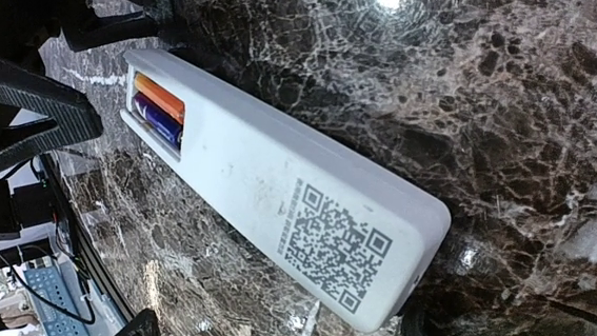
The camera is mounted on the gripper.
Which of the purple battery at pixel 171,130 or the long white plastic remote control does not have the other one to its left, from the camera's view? The purple battery.
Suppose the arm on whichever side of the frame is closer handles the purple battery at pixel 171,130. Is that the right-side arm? No.
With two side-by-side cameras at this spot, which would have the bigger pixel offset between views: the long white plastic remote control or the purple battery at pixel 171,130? The long white plastic remote control.
